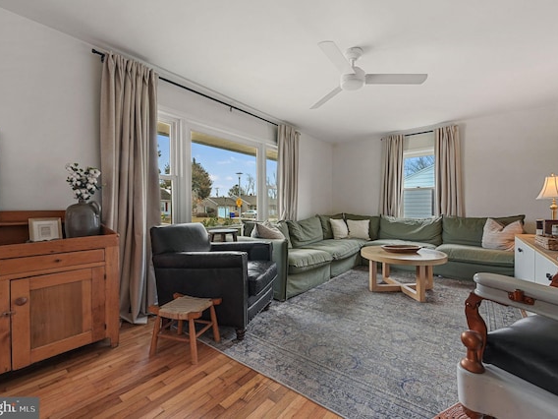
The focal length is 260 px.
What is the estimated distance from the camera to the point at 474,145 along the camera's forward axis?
13.4ft

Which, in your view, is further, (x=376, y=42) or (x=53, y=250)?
(x=376, y=42)

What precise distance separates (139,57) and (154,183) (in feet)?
3.80

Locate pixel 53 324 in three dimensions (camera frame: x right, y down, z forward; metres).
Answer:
(-1.42, 0.72, 1.69)

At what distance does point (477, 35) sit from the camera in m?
2.02

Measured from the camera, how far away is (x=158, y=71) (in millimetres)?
2650

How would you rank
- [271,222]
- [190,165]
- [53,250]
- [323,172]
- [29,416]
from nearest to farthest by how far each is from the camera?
1. [29,416]
2. [53,250]
3. [190,165]
4. [271,222]
5. [323,172]

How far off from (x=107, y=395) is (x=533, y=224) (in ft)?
16.9

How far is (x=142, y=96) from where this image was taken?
2510mm

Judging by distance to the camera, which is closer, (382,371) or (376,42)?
(382,371)

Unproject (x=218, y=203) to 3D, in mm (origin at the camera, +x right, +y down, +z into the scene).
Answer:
(-797, -84, 3514)

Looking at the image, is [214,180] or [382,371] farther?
[214,180]

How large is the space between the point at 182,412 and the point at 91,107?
242 cm

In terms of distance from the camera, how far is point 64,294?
174cm

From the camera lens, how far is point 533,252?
2130 millimetres

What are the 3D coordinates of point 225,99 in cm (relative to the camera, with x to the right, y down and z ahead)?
(-67, -139, 334)

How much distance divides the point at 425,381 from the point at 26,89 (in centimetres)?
335

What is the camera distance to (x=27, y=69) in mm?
1997

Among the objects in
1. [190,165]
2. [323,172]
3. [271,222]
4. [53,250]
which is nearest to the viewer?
[53,250]

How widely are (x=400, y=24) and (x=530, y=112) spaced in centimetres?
319

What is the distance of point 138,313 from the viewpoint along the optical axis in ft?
7.85

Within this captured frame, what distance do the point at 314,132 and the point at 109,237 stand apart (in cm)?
383

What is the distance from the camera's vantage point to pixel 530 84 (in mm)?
2844
